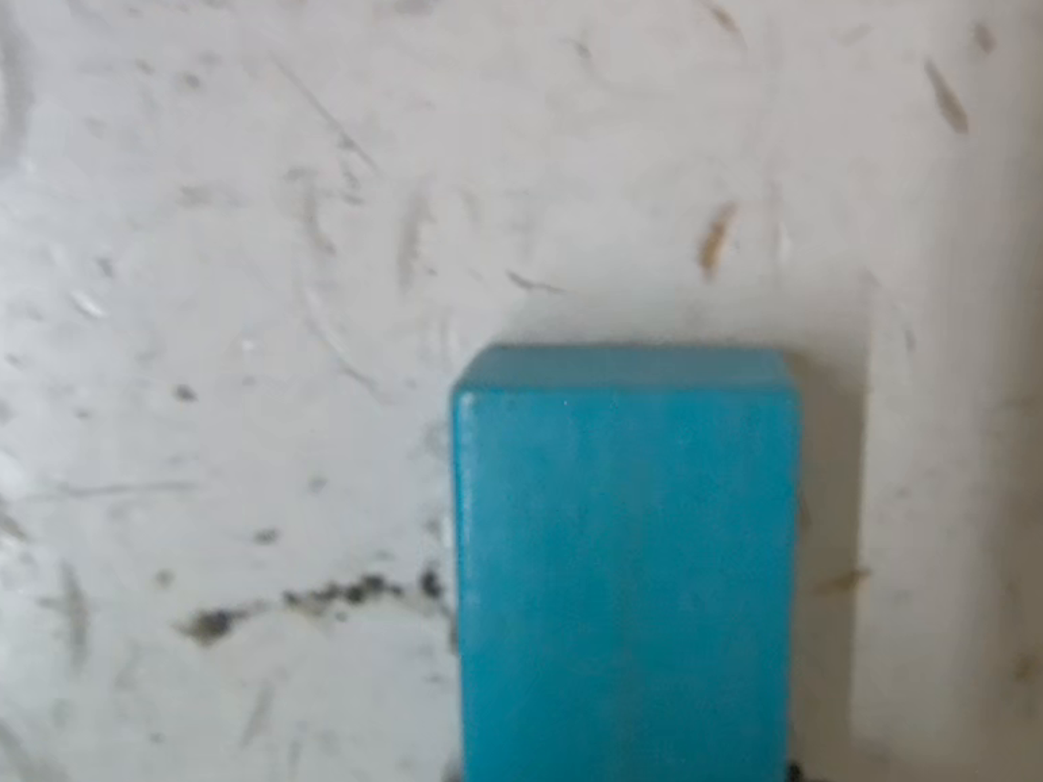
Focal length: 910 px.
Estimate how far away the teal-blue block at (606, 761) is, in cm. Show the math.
Physical span: about 2.8 cm
Endpoints: (464, 761), (786, 761)
Apparent span = 786 - 464 = 322 px
Distance = focal length * physical span / apparent span = 910 * 2.8 / 322 = 7.9 cm
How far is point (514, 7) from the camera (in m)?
0.08
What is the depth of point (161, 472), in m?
0.08
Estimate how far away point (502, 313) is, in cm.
8.4
